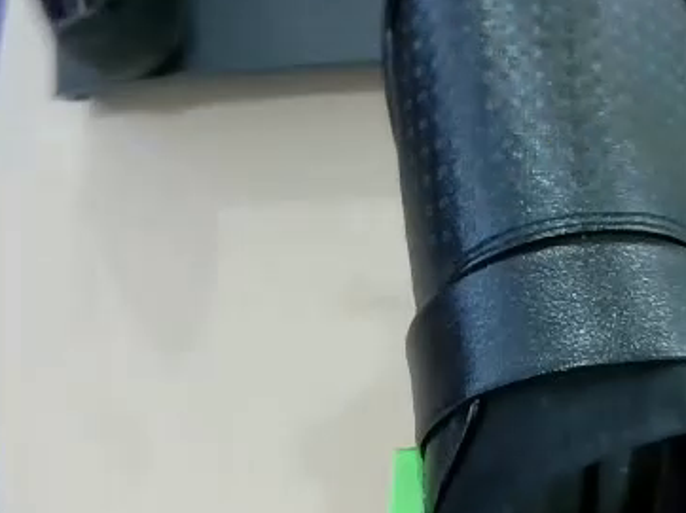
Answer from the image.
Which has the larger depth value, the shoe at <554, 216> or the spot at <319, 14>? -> The spot at <319, 14>.
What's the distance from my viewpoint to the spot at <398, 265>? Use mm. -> 414 mm.
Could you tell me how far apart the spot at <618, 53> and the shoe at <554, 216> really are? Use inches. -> 1.4 in.
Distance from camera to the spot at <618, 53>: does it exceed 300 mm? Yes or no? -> No.
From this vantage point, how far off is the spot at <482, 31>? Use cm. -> 11.7 cm.
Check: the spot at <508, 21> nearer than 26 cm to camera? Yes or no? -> Yes.
